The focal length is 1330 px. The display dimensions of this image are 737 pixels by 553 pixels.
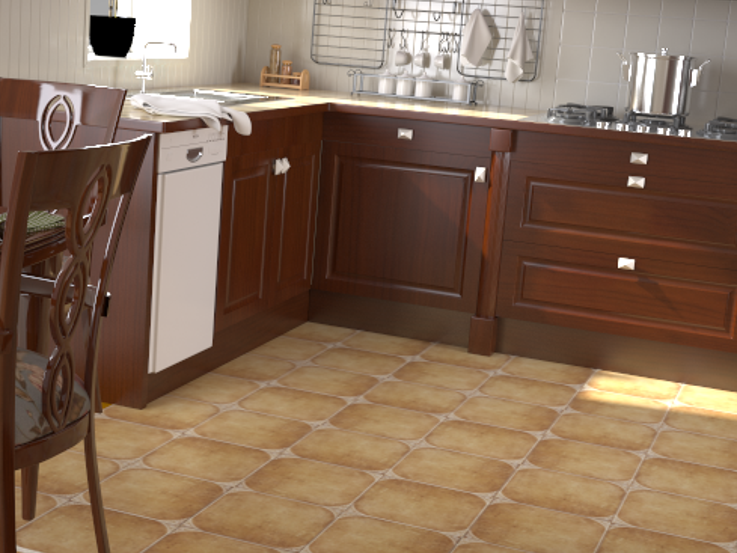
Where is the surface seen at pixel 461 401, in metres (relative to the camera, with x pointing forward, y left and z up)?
(4.05, -0.28, -0.38)

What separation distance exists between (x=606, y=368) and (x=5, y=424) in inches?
119

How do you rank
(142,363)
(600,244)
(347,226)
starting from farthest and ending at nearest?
(347,226) → (600,244) → (142,363)

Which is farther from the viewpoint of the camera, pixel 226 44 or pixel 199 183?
pixel 226 44

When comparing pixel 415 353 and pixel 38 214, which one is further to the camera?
pixel 415 353

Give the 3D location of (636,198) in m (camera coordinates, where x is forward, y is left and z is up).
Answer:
(4.41, -0.87, 0.26)

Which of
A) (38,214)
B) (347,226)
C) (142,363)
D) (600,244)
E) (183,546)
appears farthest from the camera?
(347,226)

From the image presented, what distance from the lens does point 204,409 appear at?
376cm

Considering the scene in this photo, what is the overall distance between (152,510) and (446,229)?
1.93m

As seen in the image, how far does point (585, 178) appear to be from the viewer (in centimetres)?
445

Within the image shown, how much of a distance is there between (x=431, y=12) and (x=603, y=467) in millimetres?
2203

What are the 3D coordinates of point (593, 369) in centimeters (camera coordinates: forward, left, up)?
(456, -75, -31)

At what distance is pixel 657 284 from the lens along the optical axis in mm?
4428

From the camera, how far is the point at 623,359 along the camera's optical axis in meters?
4.53

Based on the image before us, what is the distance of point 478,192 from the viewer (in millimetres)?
4578

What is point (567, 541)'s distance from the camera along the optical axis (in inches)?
120

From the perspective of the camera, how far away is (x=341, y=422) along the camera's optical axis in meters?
3.75

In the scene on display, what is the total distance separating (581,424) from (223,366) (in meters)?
1.12

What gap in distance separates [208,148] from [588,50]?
1.74m

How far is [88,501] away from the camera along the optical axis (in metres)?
3.02

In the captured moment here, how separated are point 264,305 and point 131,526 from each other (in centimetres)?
162

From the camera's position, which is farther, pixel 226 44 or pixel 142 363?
pixel 226 44

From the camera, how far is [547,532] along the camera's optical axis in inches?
122
